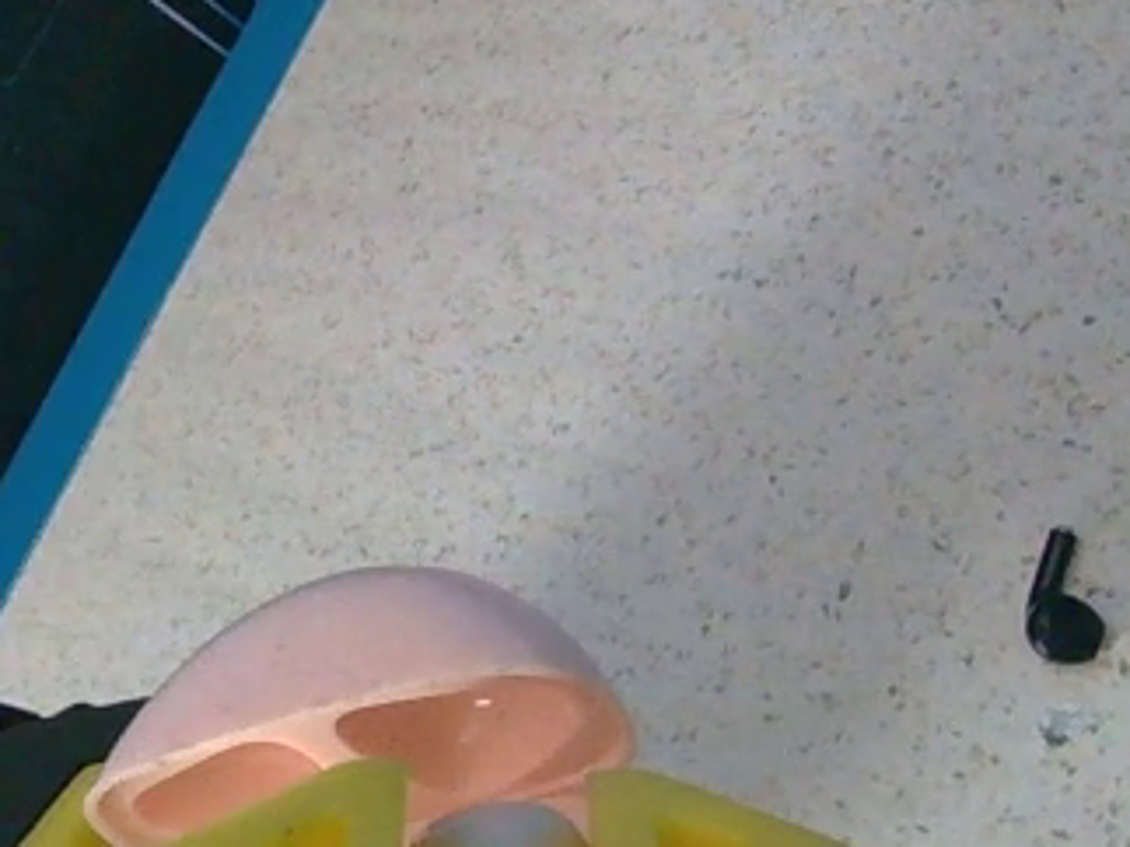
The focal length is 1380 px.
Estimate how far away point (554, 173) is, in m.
0.508
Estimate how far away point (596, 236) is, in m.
0.477
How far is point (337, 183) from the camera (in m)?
0.603
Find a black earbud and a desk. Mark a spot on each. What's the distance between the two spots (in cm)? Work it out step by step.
Black earbud: pixel (1061, 600), depth ~ 30.8 cm
Desk: pixel (1037, 1), depth ~ 40.1 cm
Difference across the image ~ 16.1 cm
Depth difference = 40.1 - 30.8 = 9.3 cm
Distance = sqrt(difference across the image**2 + depth difference**2) = sqrt(16.1**2 + 9.3**2) = 18.6 cm
